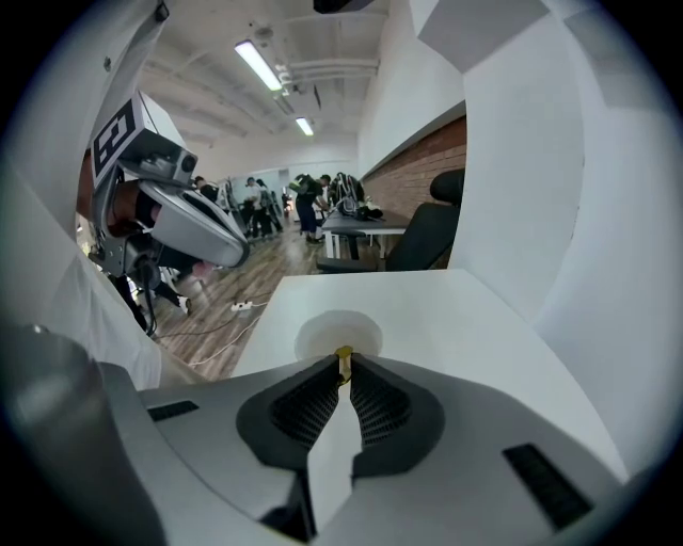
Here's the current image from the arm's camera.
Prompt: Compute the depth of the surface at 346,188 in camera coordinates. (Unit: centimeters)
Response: 144.1 centimeters

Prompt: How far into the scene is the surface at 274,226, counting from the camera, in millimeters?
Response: 4101 millimeters

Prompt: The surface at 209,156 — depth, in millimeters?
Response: 3514 millimeters

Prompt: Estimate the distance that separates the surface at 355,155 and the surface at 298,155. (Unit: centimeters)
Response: 173.3 centimeters

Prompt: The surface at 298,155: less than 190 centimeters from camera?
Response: No

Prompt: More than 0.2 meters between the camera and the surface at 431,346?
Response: Yes

